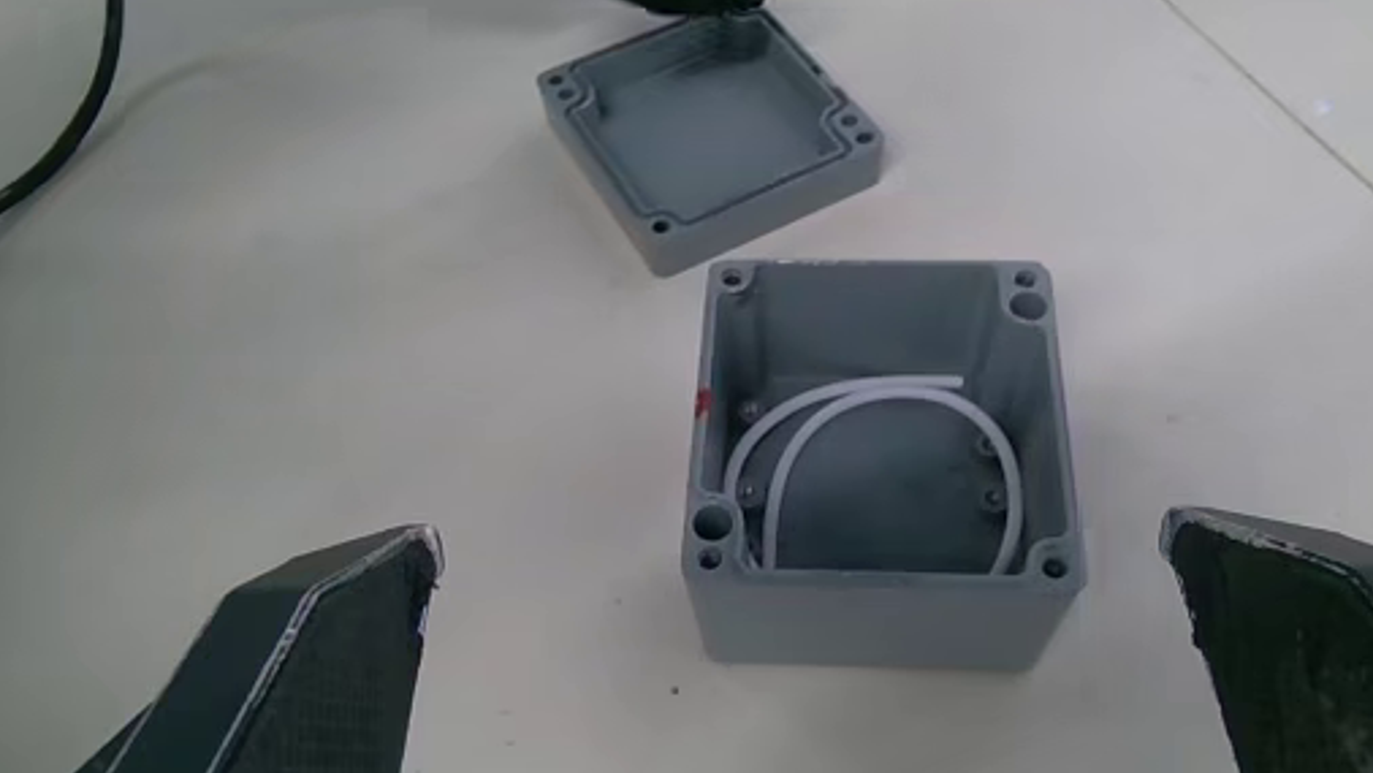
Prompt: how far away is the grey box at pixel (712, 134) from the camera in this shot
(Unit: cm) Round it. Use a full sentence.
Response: Looking through the camera, the grey box at pixel (712, 134) is about 30 centimetres away.

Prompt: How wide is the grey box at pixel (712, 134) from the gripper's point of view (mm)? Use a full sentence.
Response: The physical width of the grey box at pixel (712, 134) comes out to 71 millimetres.

